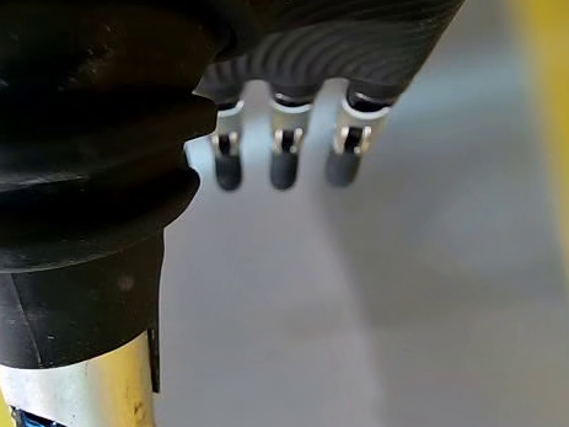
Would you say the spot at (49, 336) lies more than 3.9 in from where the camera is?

no

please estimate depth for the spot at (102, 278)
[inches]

approximately 2.7 in

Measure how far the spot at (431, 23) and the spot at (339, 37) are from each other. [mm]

approximately 23 mm

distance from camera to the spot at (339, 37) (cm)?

approximately 10.4 cm

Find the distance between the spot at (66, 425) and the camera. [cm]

approximately 7.7 cm

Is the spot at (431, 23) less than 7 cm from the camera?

no

